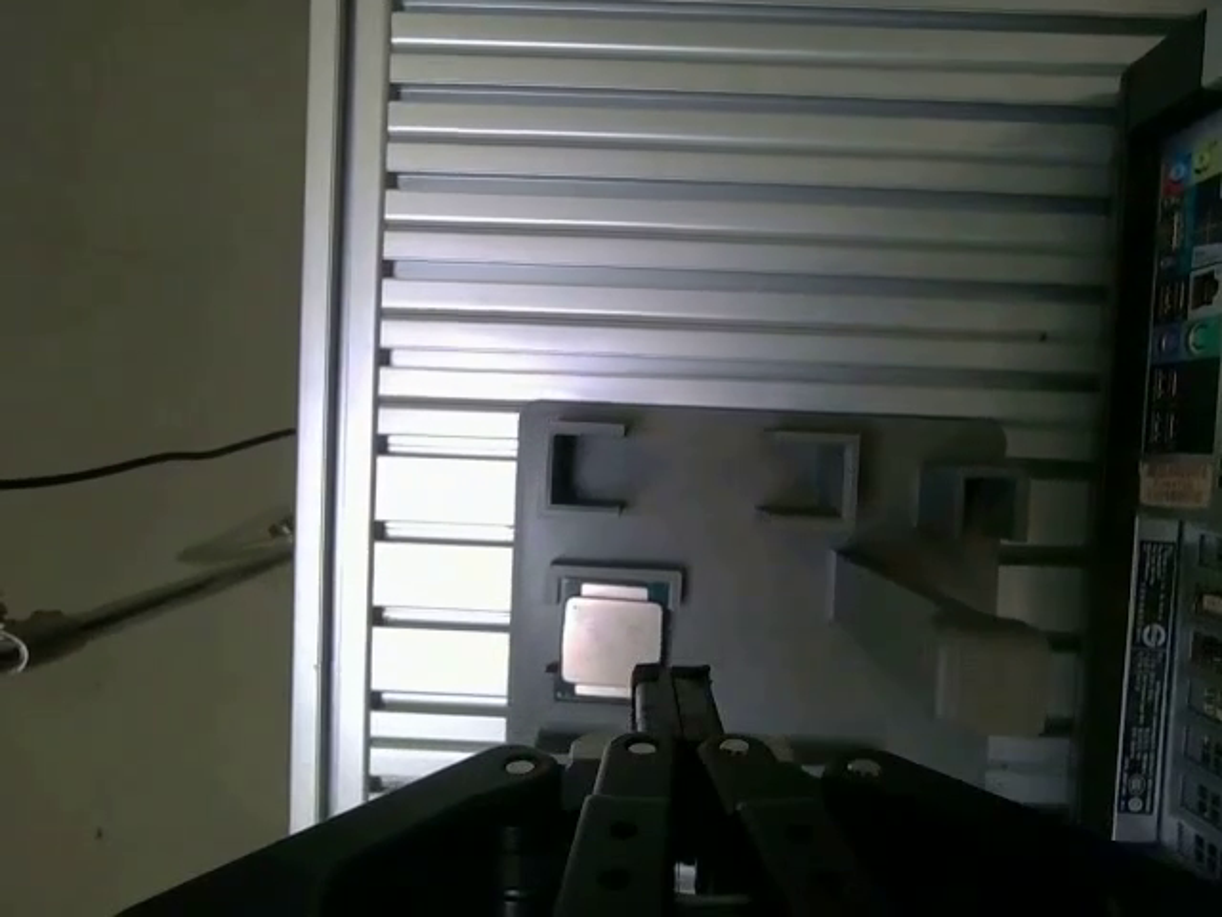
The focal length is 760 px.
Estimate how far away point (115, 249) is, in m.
1.178
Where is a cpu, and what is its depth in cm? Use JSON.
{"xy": [611, 640], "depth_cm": 32.5}
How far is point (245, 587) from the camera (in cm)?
118.4
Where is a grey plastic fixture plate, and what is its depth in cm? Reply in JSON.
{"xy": [764, 554], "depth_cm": 33.8}
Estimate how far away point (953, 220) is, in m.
0.338
